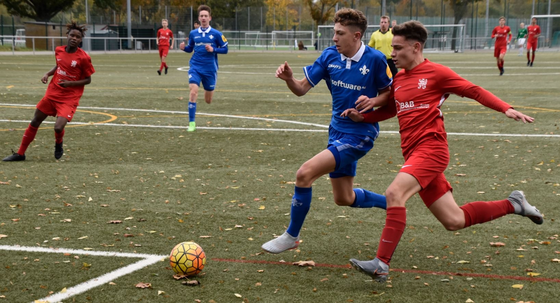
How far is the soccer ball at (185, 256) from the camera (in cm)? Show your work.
Endpoints: (169, 258), (206, 258)
Real size ≈ 27.0 cm
Size in the image = 206 - 169 = 37 px
Focal length ≈ 630 px
Distance = focal length * real size / size in the image = 630 * 27.0 / 37 = 459.7 cm
